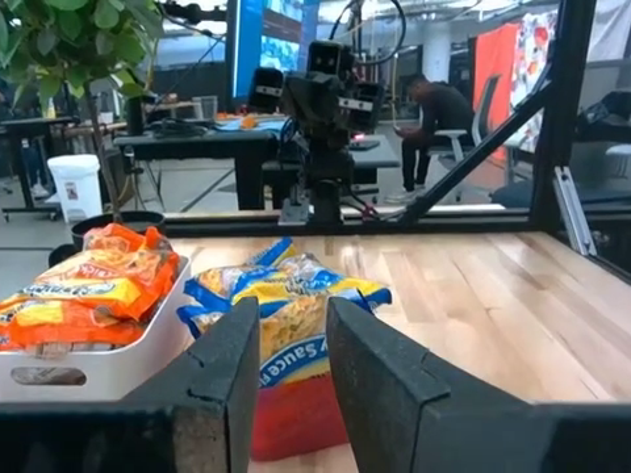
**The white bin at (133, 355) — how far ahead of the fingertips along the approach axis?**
6.5 inches

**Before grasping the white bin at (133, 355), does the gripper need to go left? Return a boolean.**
true

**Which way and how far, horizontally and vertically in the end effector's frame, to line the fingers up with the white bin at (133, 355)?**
left: 3.9 inches and down: 5.1 inches

